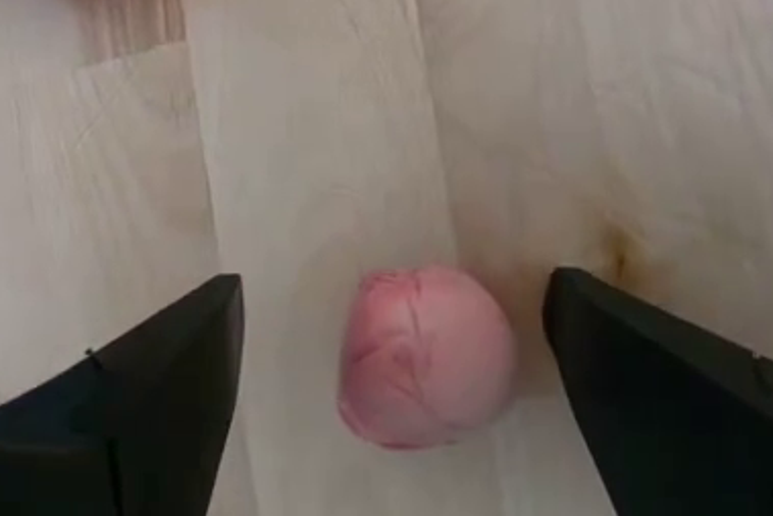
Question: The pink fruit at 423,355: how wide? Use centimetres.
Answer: About 2.7 cm, judging by the image.

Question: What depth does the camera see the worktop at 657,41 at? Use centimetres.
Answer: The camera is 10.5 cm from the worktop at 657,41.

